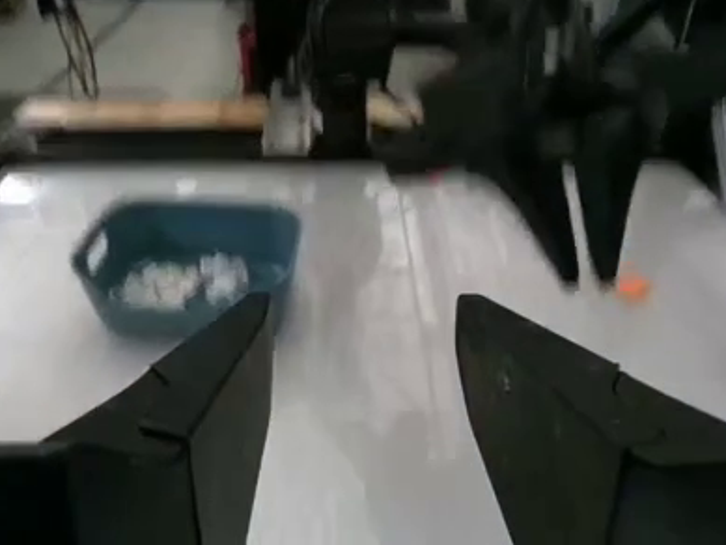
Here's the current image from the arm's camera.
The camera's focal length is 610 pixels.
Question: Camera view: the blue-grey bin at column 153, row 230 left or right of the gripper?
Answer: Left.

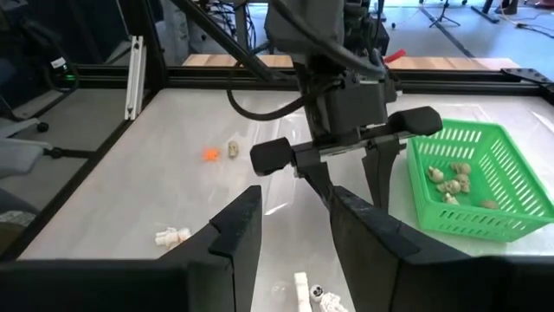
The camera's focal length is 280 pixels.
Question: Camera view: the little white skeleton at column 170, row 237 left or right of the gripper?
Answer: Left.

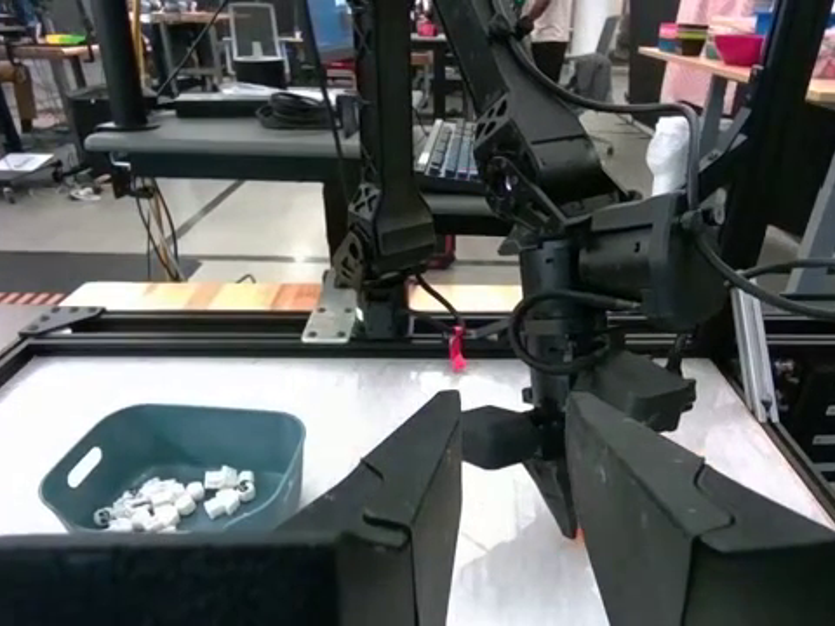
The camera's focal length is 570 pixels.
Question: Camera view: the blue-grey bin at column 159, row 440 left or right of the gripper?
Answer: Left.

